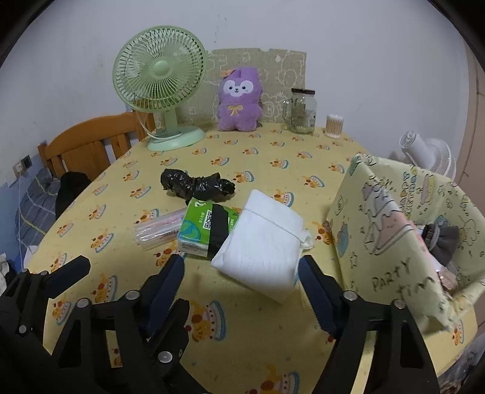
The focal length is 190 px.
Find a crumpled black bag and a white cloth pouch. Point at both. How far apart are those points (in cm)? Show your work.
Crumpled black bag: at (197, 186), depth ≈ 24.7 cm
White cloth pouch: at (264, 242), depth ≈ 14.9 cm
Gap in the image plane ≈ 9.6 cm
Depth gap = 24.7 - 14.9 = 9.8 cm
Straight-line distance = √(gap in the image plane² + depth gap²) = √(9.6² + 9.8²) = 13.7 cm
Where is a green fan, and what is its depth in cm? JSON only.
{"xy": [161, 79], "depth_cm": 29.9}
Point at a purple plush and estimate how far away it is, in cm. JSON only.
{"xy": [239, 100], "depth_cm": 48.0}
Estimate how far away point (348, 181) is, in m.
0.155
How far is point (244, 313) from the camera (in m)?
0.141
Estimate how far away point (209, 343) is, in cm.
11.9
